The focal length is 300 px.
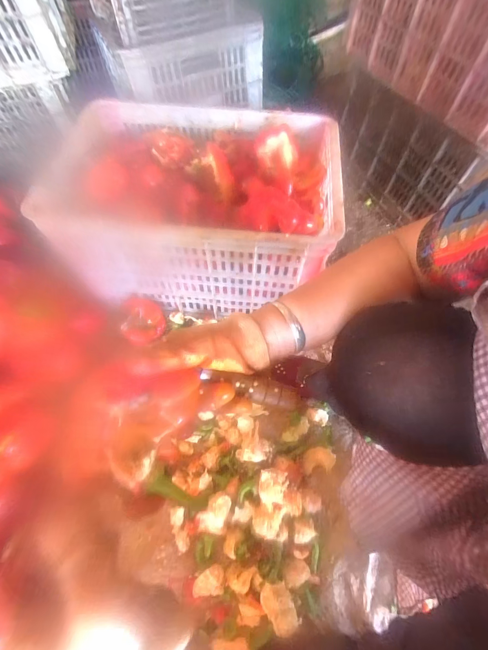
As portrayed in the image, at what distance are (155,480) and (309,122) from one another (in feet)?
2.242

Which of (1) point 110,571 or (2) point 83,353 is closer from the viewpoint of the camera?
(1) point 110,571

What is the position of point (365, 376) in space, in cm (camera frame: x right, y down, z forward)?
(9.6, 4.1, 23.8)

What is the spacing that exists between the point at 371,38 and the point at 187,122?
489 mm

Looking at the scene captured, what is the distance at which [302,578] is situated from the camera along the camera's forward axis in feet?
1.554

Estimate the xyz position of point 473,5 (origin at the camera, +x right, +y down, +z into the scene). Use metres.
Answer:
(0.384, -0.534, 0.503)

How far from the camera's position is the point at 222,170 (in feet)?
1.799

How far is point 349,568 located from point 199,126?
88.3 centimetres

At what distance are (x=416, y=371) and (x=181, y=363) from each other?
0.579 feet

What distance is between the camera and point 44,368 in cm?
57.1

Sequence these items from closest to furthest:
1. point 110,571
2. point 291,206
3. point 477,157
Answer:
point 110,571, point 291,206, point 477,157

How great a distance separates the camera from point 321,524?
1.702 feet

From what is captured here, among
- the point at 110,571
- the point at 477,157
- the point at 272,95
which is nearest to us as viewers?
the point at 110,571

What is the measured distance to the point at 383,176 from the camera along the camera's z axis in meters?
0.851

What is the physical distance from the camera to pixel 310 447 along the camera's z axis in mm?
567

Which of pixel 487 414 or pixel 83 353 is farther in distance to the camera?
pixel 83 353

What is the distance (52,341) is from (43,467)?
22.4cm

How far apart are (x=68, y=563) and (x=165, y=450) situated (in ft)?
0.312

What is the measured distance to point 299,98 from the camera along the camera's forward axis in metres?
1.154

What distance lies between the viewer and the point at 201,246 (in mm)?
497

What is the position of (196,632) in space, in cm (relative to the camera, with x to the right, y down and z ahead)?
(-2.8, 18.3, 17.9)

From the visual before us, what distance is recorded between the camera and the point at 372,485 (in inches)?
12.19

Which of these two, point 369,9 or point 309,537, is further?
point 369,9
